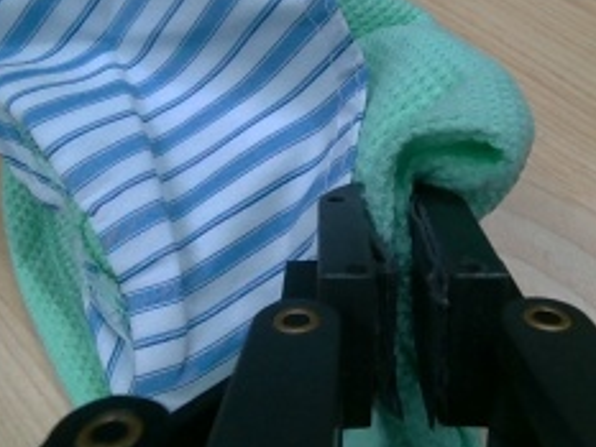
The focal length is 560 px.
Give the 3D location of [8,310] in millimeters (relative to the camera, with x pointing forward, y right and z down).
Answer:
(173, -85, 26)

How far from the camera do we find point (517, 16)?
0.200 meters

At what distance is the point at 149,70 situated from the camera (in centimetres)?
11.4

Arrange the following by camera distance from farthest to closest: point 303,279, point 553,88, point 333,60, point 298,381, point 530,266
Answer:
point 553,88 > point 530,266 > point 333,60 > point 303,279 > point 298,381

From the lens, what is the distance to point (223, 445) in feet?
0.173

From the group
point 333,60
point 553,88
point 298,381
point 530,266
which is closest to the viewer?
point 298,381

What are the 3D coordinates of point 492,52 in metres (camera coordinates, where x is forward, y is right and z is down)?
(0.195, 0.071, -0.063)

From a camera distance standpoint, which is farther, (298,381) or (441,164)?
(441,164)

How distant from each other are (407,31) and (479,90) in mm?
26

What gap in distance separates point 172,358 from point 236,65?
0.189 ft

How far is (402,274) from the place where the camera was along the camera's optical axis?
0.094 m

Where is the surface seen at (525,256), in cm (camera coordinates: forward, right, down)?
(16.3, 6.9, 1.0)

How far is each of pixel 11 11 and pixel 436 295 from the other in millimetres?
108

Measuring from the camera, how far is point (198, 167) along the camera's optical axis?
11.3cm

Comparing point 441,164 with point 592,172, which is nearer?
point 441,164

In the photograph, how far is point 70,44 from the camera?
126mm

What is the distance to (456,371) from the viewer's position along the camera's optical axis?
7.6 cm

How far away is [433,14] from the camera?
0.205 metres

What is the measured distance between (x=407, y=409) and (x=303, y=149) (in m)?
0.053

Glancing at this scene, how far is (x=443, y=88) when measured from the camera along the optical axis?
9.5 centimetres

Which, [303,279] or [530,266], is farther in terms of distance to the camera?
[530,266]

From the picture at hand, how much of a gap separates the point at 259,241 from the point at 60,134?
43 mm

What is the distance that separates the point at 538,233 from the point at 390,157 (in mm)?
93
